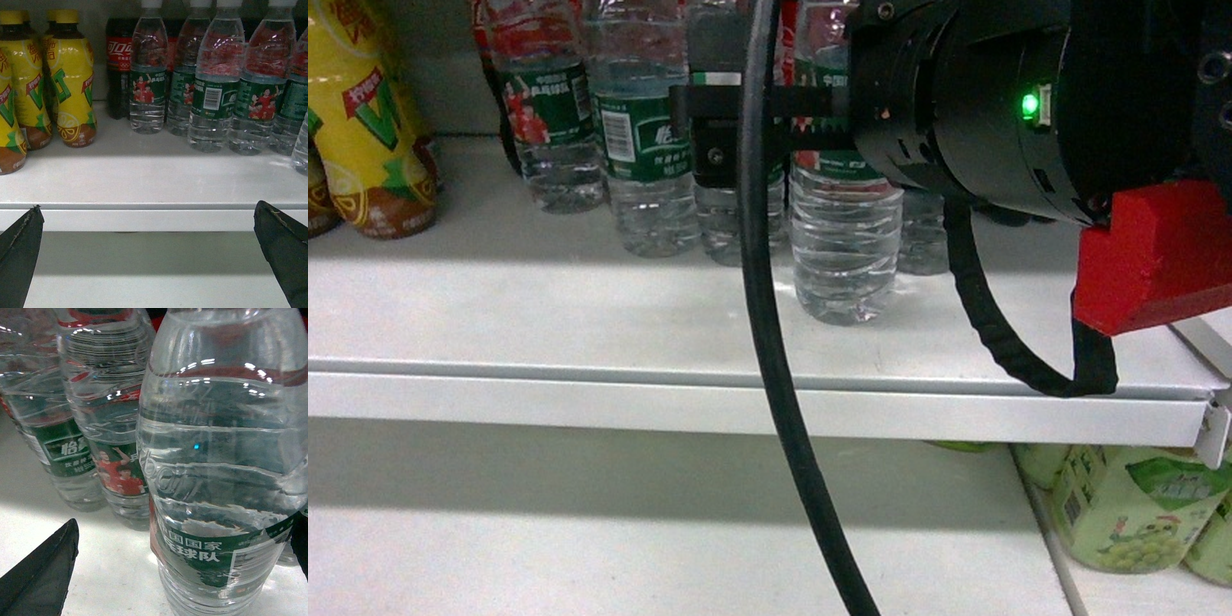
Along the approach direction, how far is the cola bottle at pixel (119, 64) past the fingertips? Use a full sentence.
Along the gripper's pointing direction, the cola bottle at pixel (119, 64) lies ahead of the fingertips by 416 mm.
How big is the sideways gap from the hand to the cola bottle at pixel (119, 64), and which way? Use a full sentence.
The TCP must translate sideways to align with the cola bottle at pixel (119, 64), by 15 mm left.
